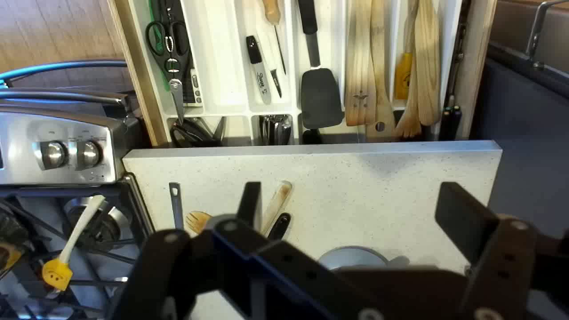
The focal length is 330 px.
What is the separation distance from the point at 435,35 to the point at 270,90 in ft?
1.030

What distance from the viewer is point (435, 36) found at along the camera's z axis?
551 millimetres

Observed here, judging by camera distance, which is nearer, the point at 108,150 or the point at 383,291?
the point at 383,291

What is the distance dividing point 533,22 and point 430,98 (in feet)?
0.576

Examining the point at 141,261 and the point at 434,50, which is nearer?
the point at 141,261

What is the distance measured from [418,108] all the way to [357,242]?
0.288 m

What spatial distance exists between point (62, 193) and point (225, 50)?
417 millimetres

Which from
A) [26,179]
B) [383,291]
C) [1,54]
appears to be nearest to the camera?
[383,291]

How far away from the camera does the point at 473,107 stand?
0.576m

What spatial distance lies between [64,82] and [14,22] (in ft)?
1.996

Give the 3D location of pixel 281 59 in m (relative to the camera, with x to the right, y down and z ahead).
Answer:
(-0.009, -0.199, 0.637)

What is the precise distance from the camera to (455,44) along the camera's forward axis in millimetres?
569

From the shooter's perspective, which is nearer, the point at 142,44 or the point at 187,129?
the point at 142,44

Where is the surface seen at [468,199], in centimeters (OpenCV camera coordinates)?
(7.7, 1.6, 13.8)

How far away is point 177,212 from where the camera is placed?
0.669 meters

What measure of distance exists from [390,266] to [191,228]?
42.4cm

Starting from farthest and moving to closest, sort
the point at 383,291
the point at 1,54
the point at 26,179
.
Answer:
the point at 1,54
the point at 26,179
the point at 383,291

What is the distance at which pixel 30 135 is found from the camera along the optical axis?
605 millimetres

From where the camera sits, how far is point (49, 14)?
52.80 inches

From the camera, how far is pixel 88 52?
1.405m

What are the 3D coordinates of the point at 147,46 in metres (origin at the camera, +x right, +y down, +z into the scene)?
(-0.264, -0.219, 0.619)

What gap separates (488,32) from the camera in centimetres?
51.8

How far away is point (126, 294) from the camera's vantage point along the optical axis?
85 millimetres
